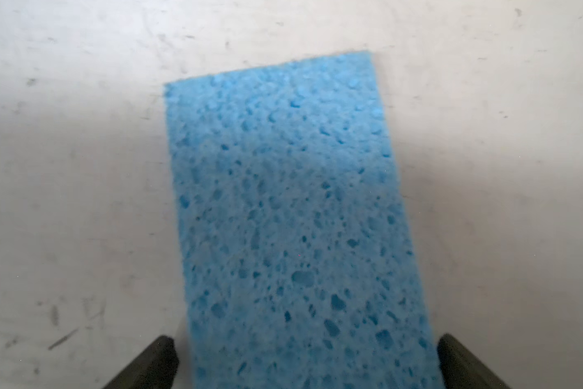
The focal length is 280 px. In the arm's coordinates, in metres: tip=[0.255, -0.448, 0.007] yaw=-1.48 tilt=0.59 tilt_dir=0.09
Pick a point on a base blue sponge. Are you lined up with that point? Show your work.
Base blue sponge: pixel (316, 355)
Going straight down, the gripper lands at: (299, 350)
Gap right in the picture ~ 0.005 m
Gap up in the picture ~ 0.003 m
Picture right, in the arm's axes = (cos(yaw), sin(yaw)) = (cos(-1.48), sin(-1.48)) = (0.091, -0.996)
Picture up, in the arm's axes = (-sin(yaw), cos(yaw)) = (0.996, 0.091)
Move = gap right * picture right + gap up * picture up = 0.005 * (0.091, -0.996) + 0.003 * (0.996, 0.091) = (0.003, -0.005) m
New position = tip + move = (0.255, -0.448) + (0.003, -0.005) = (0.258, -0.453) m
Length of the move = sqrt(0.003**2 + (-0.005)**2) = 0.006 m
Lined up (within 0.02 m)? 0.006 < 0.02, so yes
